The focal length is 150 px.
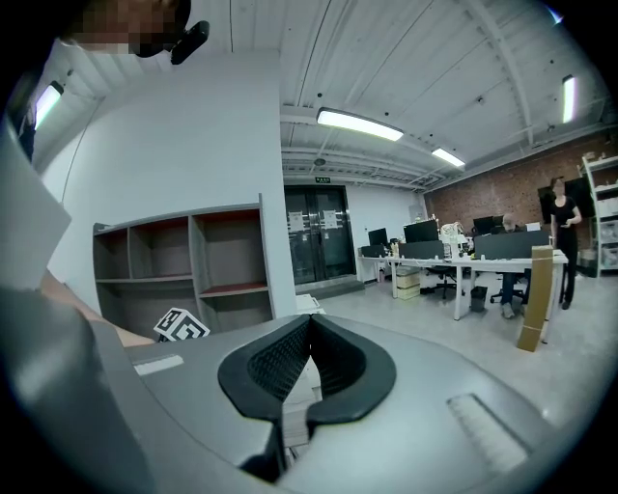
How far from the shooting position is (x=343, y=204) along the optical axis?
12.103ft

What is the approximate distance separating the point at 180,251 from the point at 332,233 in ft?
10.819

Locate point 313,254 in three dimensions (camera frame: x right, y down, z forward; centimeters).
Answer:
(5.2, 25.5, 344.4)

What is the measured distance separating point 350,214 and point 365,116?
2312mm

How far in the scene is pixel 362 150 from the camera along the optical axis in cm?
247.5

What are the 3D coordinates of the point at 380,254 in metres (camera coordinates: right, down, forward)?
(1.401, 0.216, 2.761)

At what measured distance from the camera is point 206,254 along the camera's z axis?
0.506 metres

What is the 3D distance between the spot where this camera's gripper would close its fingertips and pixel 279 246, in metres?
0.510

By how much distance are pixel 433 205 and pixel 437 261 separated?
3.763 metres

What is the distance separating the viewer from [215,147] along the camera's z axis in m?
0.543

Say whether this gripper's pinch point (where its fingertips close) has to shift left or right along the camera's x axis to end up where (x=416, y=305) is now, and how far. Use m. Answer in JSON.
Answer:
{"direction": "right", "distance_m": 1.733}

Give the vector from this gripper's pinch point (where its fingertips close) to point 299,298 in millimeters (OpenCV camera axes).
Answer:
(-123, 579, 1498)

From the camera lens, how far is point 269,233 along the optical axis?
23.28 inches

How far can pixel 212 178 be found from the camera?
538mm

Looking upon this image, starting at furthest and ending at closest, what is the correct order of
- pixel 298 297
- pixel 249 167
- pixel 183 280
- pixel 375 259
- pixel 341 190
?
pixel 341 190 > pixel 375 259 > pixel 298 297 > pixel 249 167 > pixel 183 280

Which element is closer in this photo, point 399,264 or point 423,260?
point 423,260

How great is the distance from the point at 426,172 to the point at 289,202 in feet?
12.070

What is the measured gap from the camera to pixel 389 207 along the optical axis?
13.063 ft

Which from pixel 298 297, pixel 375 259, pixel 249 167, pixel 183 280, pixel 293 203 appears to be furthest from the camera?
pixel 293 203

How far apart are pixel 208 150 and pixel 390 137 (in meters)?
2.108

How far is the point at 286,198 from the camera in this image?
3.348m

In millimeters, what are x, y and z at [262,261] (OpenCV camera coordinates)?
(-200, 76, 576)

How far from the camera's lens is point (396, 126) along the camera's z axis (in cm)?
180.0

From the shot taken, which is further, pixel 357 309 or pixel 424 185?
pixel 424 185

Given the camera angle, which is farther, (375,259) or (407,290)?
(375,259)

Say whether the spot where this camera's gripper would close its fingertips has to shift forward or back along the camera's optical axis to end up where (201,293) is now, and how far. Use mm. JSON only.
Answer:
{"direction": "forward", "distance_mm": 300}

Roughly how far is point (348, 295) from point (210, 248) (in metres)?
3.030
